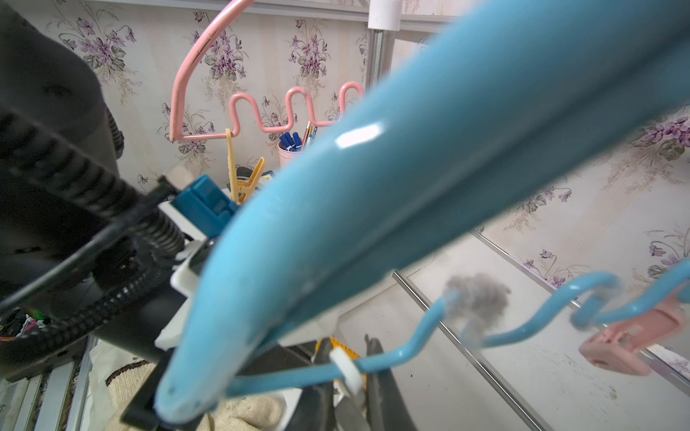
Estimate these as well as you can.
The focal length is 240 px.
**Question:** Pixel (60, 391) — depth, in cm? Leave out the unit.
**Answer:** 29.9

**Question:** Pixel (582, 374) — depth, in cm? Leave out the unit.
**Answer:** 35.8

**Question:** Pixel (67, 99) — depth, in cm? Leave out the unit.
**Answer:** 7.9

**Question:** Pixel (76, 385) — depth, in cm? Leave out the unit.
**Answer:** 30.5

